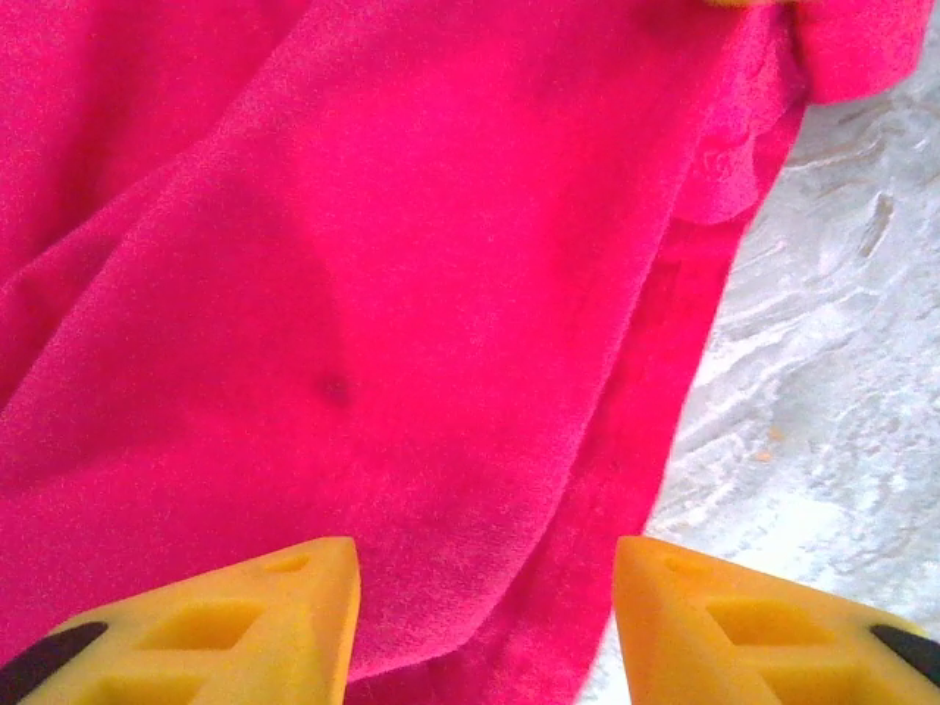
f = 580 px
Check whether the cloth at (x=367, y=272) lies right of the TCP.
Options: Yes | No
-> No
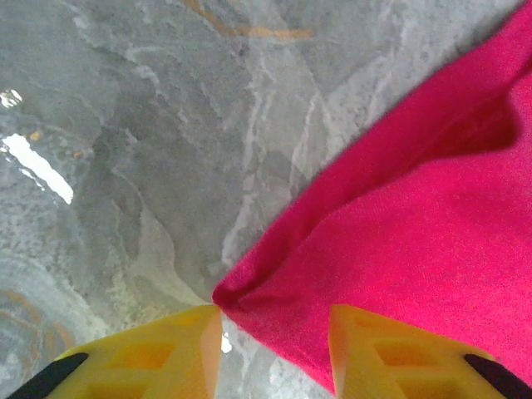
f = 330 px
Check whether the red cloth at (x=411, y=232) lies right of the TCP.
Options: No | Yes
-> Yes
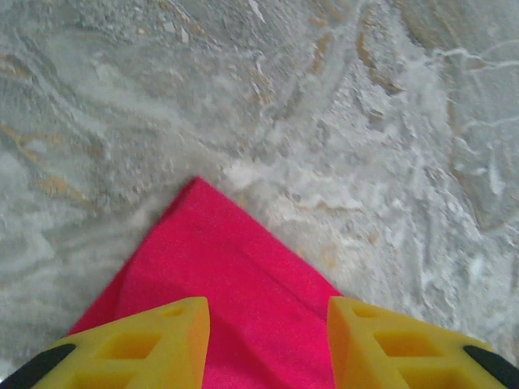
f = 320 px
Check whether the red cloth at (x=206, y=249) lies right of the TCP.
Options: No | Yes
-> No
